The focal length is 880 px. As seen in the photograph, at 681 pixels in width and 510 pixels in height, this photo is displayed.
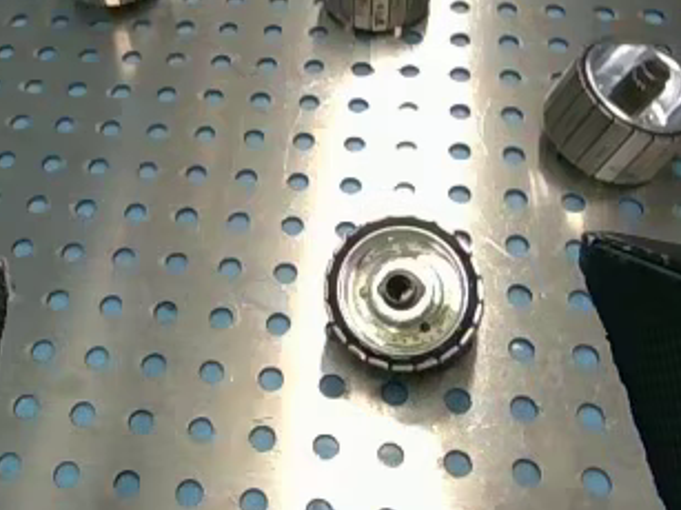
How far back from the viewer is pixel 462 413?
8.67 inches

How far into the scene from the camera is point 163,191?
252mm

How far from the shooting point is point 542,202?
0.25 metres

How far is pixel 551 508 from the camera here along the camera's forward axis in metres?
0.21

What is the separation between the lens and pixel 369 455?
0.21 meters

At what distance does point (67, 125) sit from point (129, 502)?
12.1 cm

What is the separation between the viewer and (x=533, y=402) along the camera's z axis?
0.730ft

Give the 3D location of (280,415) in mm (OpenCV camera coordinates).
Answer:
(-15, 39, 218)

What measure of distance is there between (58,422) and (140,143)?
8.9 cm

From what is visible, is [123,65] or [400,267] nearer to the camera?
[400,267]

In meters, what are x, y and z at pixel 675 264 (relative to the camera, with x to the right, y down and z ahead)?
(0.033, 0.001, 0.094)

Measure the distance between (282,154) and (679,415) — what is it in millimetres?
179

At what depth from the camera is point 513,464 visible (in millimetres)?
215

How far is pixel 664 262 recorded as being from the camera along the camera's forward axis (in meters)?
0.10

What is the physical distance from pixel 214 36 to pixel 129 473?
0.14m

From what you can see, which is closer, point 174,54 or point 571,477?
point 571,477

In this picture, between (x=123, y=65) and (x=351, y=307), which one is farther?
(x=123, y=65)

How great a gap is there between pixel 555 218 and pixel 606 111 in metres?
0.03

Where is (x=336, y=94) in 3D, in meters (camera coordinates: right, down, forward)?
(-0.001, -0.050, 0.271)

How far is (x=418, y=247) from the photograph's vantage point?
8.21 inches

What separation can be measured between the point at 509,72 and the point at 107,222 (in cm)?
13.2
